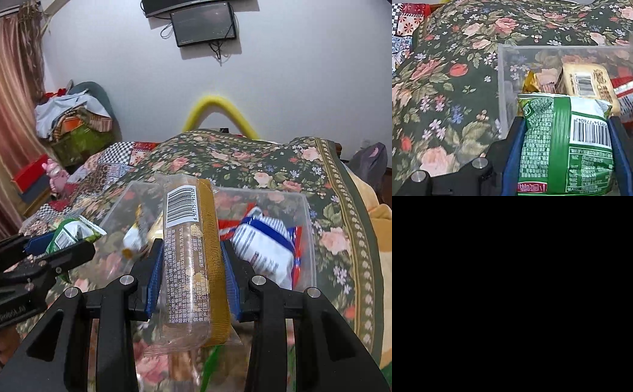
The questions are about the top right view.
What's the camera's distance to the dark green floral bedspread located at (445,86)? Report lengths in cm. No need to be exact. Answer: 30 cm.
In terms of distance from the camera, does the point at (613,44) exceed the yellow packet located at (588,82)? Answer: Yes.
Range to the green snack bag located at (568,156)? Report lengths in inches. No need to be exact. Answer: 4 in.
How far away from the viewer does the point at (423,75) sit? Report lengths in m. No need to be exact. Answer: 0.33 m.
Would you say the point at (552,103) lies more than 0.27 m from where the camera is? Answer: No.
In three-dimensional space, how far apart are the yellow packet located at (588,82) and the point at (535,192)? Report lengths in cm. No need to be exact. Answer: 16 cm.
